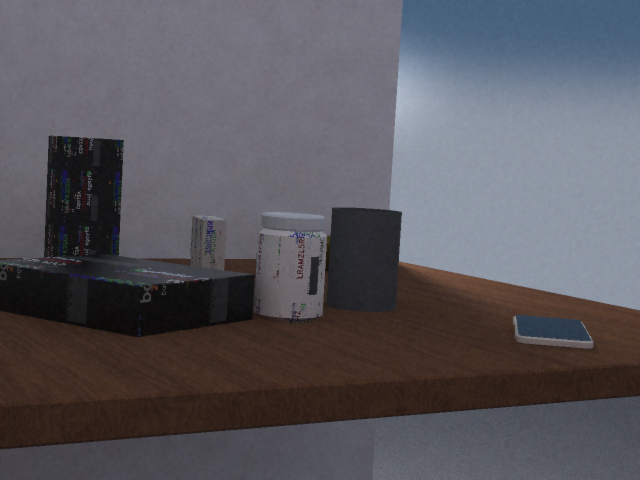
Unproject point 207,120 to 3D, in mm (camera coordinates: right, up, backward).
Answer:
(-173, 184, -1657)

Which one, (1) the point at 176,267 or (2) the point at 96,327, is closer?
(2) the point at 96,327

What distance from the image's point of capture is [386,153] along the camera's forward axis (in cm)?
182.5

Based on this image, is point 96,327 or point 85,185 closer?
point 96,327

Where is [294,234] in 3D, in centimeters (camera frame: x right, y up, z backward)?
(-2.5, 0.5, -105.6)

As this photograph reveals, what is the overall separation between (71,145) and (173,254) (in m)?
0.37

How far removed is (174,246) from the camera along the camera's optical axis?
1650 mm

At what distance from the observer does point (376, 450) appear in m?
3.64

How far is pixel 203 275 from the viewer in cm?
103.6

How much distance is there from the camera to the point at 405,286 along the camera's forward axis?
56.56 inches

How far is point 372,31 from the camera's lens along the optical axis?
1.79 metres

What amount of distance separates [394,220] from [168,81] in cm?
57.6

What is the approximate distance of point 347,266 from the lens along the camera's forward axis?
1.18 m

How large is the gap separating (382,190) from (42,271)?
2.987 feet

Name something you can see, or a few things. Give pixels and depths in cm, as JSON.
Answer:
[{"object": "mug", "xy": [363, 259], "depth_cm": 117.4}, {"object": "jar", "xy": [290, 267], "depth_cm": 105.6}]

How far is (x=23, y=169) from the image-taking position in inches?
60.03

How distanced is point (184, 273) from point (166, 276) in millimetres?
35

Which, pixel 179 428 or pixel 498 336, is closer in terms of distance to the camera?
pixel 179 428
